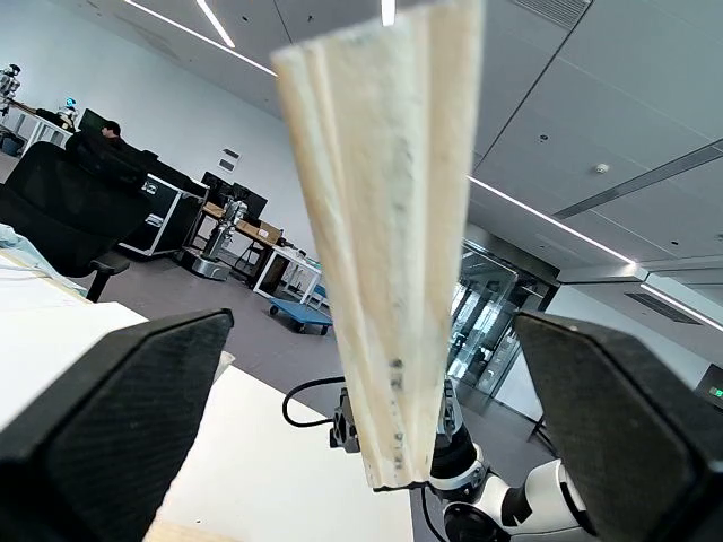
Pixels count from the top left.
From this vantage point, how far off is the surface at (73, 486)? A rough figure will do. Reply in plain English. The distance from the camera to the surface at (73, 486) is 5 cm.
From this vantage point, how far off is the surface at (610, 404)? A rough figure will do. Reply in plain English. The distance from the camera to the surface at (610, 404) is 6 cm.
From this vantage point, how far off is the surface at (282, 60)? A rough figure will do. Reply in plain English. The distance from the camera to the surface at (282, 60) is 6 cm.
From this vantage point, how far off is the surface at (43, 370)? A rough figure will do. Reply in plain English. The distance from the camera to the surface at (43, 370) is 44 cm.
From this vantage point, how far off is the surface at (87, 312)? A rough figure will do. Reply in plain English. The distance from the camera to the surface at (87, 312) is 63 cm.
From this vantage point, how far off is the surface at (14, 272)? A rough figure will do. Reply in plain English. The distance from the camera to the surface at (14, 272) is 63 cm.
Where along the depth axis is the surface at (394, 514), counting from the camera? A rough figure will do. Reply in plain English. From the viewpoint of this photo, the surface at (394, 514) is 53 cm away.
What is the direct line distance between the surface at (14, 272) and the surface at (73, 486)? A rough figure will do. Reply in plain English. A straight line from the surface at (14, 272) to the surface at (73, 486) would be 85 cm long.
